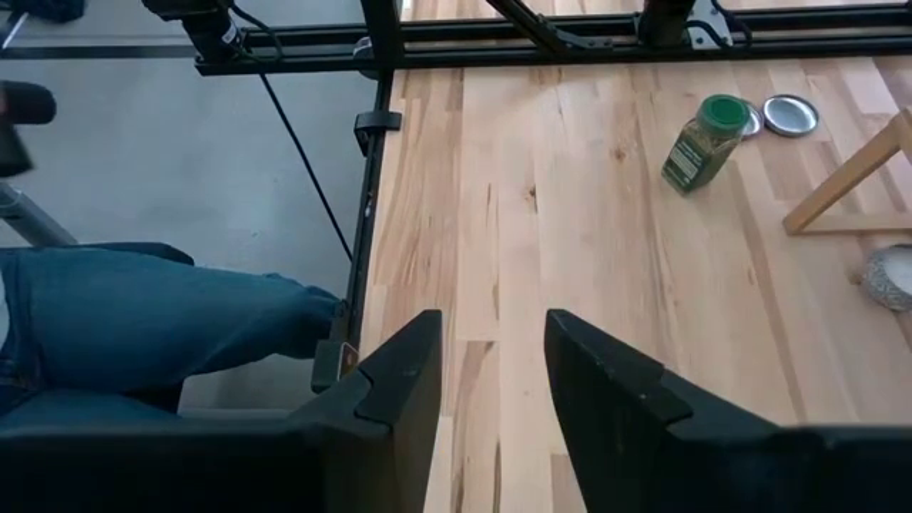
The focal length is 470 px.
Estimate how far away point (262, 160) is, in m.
1.519
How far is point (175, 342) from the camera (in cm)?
58.8
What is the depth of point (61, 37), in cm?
187.3
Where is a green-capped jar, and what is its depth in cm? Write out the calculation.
Position in the image: (707, 141)
Opposite edges: (675, 186), (736, 99)
Span in the image = √((736 - 675)² + (186 - 99)²) = 106 px
True span ≈ 10.7 cm
Depth = focal length · true span / span in the image = 470 · 10.7 / 106 = 47.4 cm
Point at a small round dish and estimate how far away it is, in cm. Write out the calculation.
Position in the image: (790, 113)
Opposite edges: (764, 115), (818, 115)
Span in the image = 818 - 764 = 54 px
True span ≈ 6.2 cm
Depth = focal length · true span / span in the image = 470 · 6.2 / 54 = 54.0 cm
